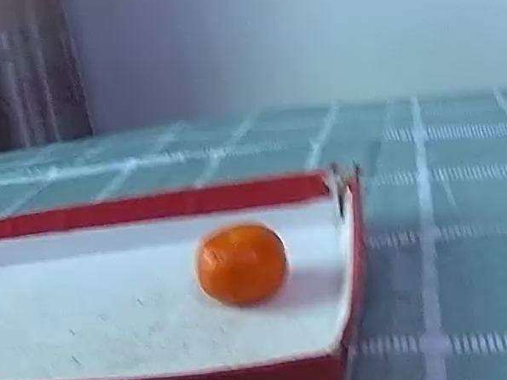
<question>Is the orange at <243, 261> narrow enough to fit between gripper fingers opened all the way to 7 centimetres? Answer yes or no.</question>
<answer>yes</answer>
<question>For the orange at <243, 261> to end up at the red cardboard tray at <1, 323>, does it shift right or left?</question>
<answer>left</answer>
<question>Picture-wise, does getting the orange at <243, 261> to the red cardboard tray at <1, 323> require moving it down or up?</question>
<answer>down</answer>
